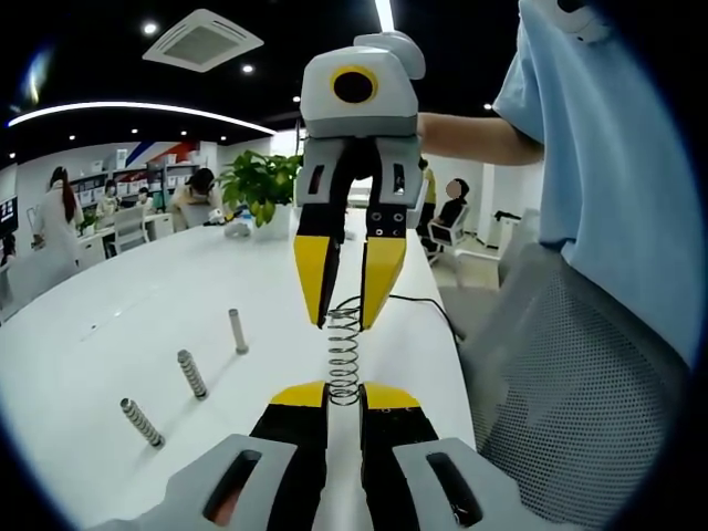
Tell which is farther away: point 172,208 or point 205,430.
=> point 172,208
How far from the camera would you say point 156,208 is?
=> 280.5 cm
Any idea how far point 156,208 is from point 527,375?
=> 445.5 cm
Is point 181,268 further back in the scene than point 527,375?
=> yes
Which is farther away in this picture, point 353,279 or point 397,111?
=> point 353,279
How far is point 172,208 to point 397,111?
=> 170.0 cm
